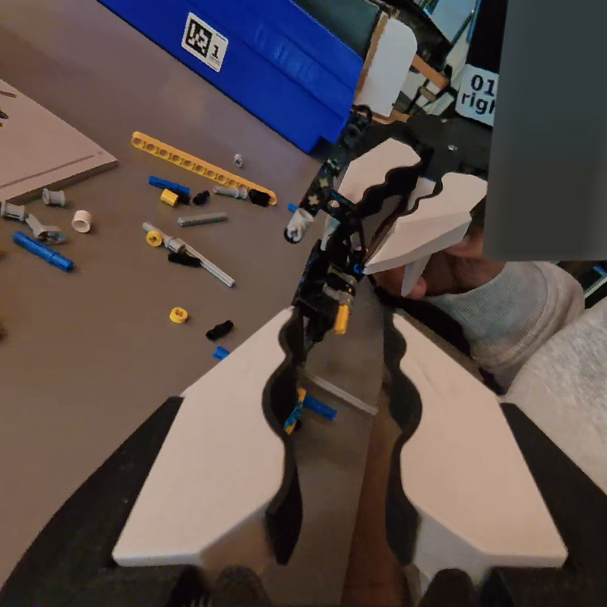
**What's the camera depth reading for the spot at (54, 555)?**
6.3 centimetres.

**What's the camera depth reading for the spot at (373, 498)?**
18.4 centimetres.

**What's the camera depth reading for the spot at (20, 454)?**
13.5 centimetres.

**What's the camera depth reading for the spot at (346, 534)?**
16.2 centimetres.

**What's the camera depth reading for the spot at (84, 488)?**
7.5 centimetres.

**What's the camera depth reading for the spot at (37, 428)?**
14.3 centimetres.

**How far does the spot at (84, 488) sit from the spot at (471, 563)?**
6.7 centimetres.

